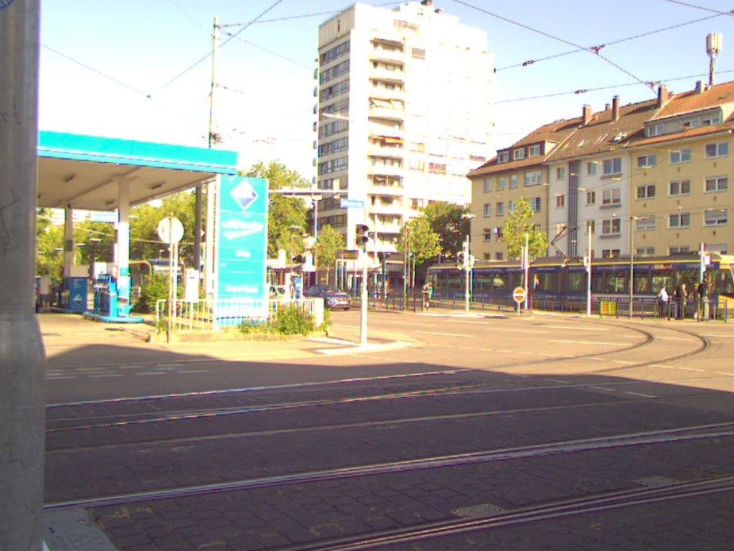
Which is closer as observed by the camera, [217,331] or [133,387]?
[133,387]

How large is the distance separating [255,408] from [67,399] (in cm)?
214

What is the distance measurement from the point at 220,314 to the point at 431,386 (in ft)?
34.1

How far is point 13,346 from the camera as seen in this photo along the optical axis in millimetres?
15108

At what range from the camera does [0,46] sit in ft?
5.14

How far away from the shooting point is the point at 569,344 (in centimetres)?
1767

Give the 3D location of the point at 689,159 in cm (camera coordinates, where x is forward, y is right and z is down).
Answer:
(6765, 2761, -953)

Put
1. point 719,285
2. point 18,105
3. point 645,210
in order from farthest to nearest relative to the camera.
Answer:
point 645,210
point 719,285
point 18,105

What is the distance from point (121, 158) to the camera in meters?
22.6

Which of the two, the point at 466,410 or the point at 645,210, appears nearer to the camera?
the point at 466,410

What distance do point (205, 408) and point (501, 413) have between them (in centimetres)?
306

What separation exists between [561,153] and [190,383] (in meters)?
73.5

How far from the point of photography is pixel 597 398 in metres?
9.30

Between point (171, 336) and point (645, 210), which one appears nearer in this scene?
point (171, 336)

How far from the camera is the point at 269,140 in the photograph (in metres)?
33.0

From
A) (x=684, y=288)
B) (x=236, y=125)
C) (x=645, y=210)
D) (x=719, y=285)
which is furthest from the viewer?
(x=645, y=210)

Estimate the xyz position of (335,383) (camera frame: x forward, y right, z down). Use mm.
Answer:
(10376, -433, 1372)

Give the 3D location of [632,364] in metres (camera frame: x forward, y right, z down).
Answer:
(13.12, 4.40, 1.44)

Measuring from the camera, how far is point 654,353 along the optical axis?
15.9m

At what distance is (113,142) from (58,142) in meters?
1.49

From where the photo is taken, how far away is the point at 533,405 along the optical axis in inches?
341

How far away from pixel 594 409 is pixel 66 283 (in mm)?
26912

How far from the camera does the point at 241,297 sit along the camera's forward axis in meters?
19.7
